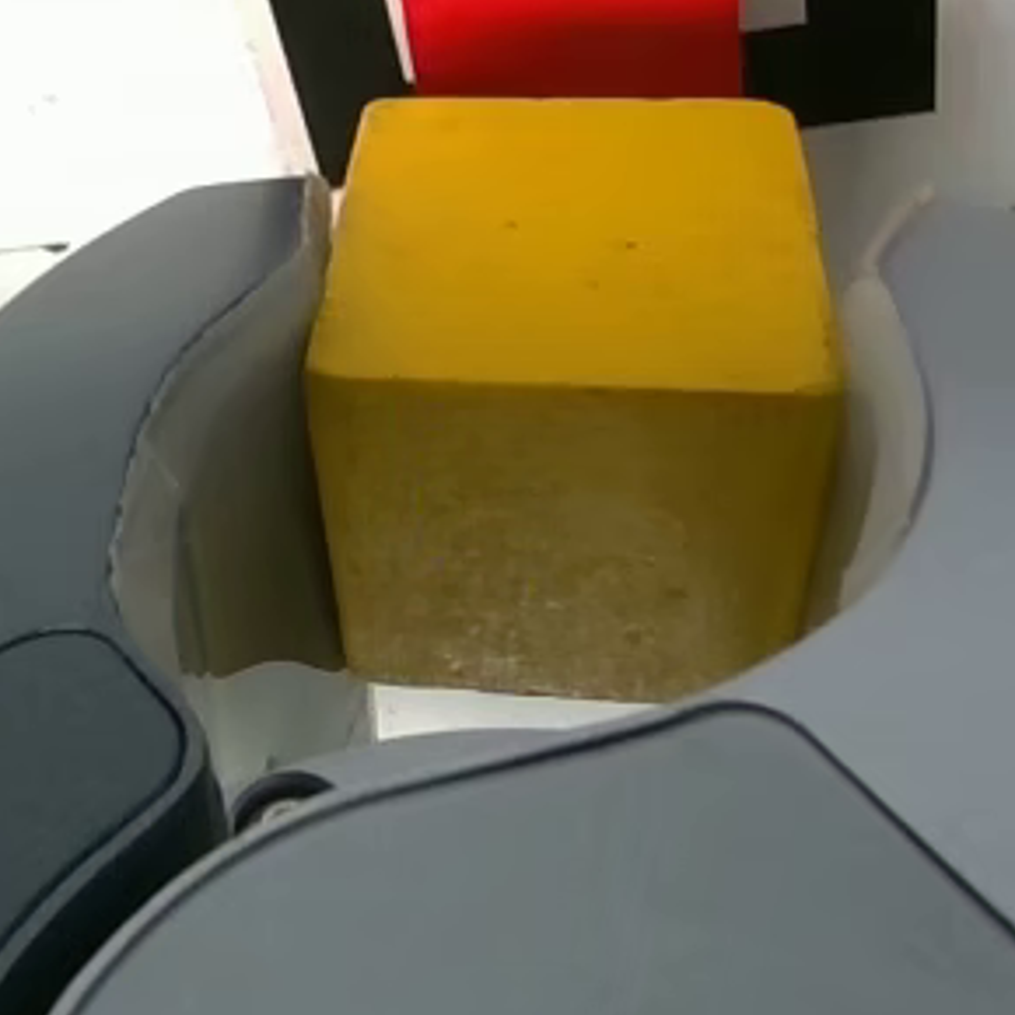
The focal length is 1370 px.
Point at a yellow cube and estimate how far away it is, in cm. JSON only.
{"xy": [572, 386], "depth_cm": 10.1}
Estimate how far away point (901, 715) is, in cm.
6.1
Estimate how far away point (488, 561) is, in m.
0.113
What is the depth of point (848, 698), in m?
0.062
